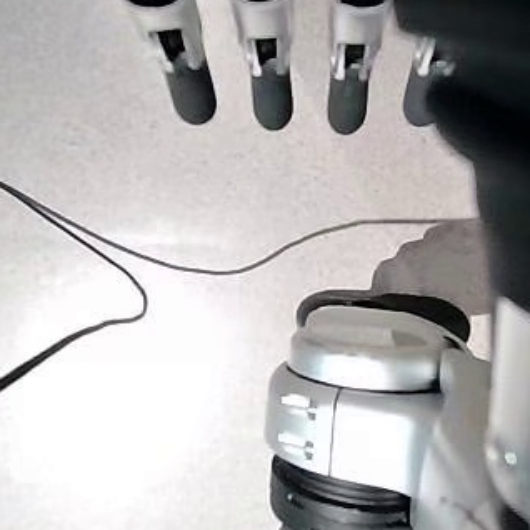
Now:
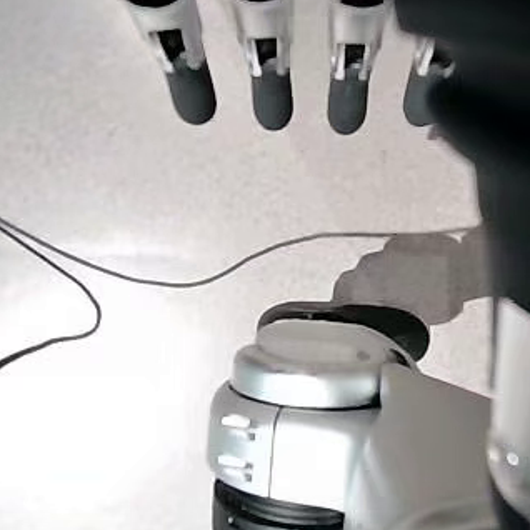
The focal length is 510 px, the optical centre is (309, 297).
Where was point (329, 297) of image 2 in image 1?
[368, 285]
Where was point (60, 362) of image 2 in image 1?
[110, 346]
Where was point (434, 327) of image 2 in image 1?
[474, 317]
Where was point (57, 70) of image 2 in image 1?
[101, 64]
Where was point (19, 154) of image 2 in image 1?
[65, 147]
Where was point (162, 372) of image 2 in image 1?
[204, 359]
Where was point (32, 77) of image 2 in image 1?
[77, 71]
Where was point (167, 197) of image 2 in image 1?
[207, 187]
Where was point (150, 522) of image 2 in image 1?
[195, 504]
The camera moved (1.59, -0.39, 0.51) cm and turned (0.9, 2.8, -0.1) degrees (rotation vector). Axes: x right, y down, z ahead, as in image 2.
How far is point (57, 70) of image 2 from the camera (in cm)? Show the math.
Match in image 1: (101, 64)
Lens distortion: too large to triangulate
Depth ≈ 62.2 cm
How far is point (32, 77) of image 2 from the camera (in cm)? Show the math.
Match in image 1: (77, 71)
Lens distortion: too large to triangulate
Depth ≈ 62.2 cm
